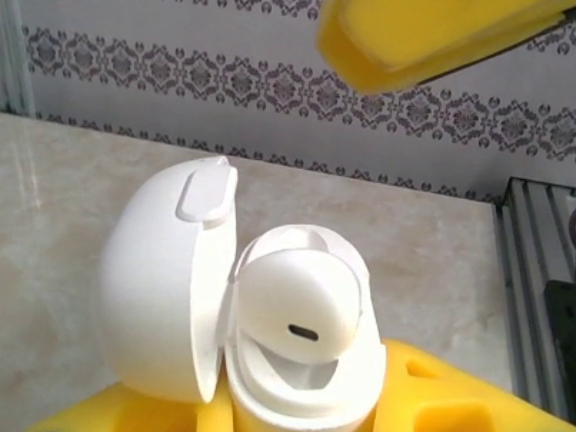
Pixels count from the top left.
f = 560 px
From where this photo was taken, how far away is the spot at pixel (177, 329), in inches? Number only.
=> 2.5
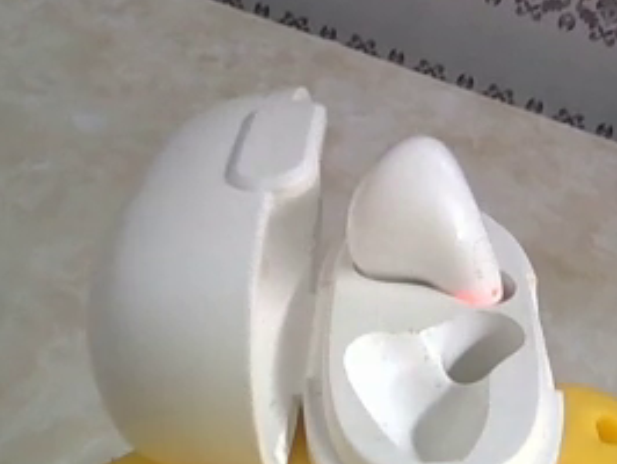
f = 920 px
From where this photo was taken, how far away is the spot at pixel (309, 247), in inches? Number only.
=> 3.3
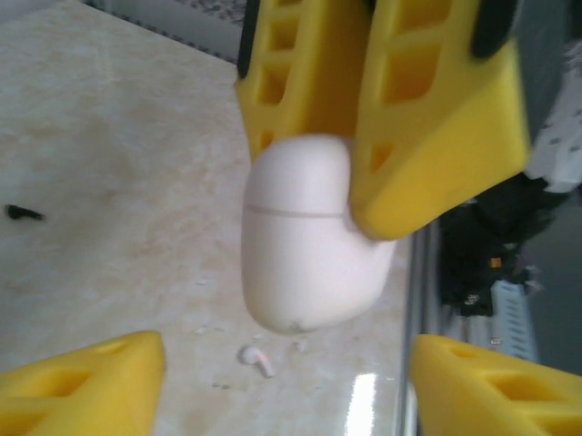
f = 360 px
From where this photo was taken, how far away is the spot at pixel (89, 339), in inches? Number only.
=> 11.9
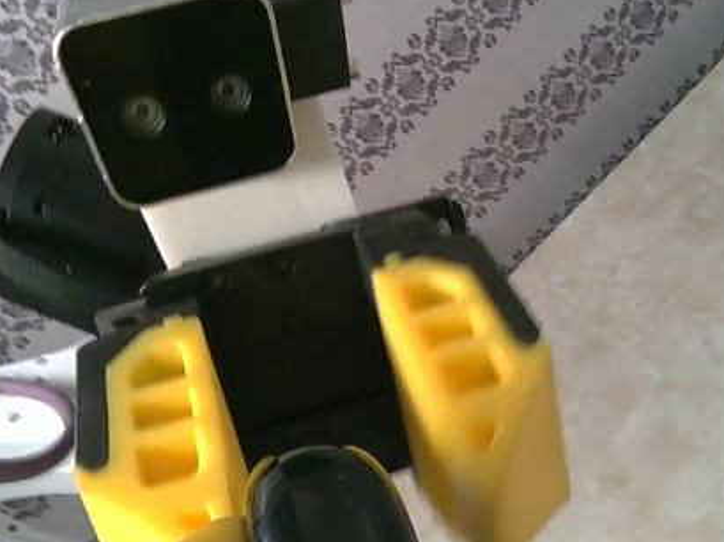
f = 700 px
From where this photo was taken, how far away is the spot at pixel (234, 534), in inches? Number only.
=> 3.4
